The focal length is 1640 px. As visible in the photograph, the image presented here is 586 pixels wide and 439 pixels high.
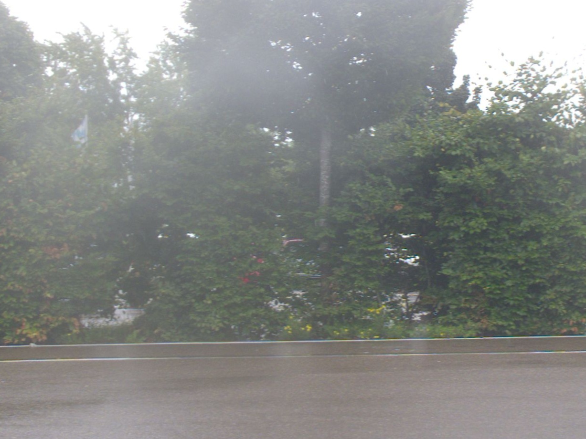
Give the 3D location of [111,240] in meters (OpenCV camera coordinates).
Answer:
(-1.99, 0.23, 18.00)

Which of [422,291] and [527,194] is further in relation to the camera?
[422,291]

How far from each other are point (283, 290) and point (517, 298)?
8.92 ft

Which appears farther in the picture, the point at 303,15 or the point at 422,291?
the point at 422,291

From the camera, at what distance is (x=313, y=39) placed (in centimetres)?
1716

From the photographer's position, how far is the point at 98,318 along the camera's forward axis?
18.5m

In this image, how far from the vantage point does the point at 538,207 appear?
17410mm

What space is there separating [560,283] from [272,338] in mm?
3180

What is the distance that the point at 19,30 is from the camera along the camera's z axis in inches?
2440

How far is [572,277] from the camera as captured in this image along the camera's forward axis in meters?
17.3

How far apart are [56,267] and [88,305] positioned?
0.53 metres

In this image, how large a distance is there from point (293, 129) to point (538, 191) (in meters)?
2.79

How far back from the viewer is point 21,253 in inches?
689

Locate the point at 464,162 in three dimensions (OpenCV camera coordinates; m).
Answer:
(1.87, -0.61, 17.81)

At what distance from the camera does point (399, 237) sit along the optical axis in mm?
18584

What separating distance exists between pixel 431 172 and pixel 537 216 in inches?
51.0

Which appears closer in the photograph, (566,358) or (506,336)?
(566,358)

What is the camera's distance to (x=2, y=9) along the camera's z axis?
2445 inches

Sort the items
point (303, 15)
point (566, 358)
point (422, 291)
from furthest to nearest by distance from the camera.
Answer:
point (422, 291) > point (303, 15) > point (566, 358)

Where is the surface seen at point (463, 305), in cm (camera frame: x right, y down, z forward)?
(184, 92, 1756)

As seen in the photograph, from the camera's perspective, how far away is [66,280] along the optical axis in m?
17.5

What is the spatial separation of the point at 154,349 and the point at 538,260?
415 centimetres

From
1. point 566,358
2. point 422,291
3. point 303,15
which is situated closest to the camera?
point 566,358
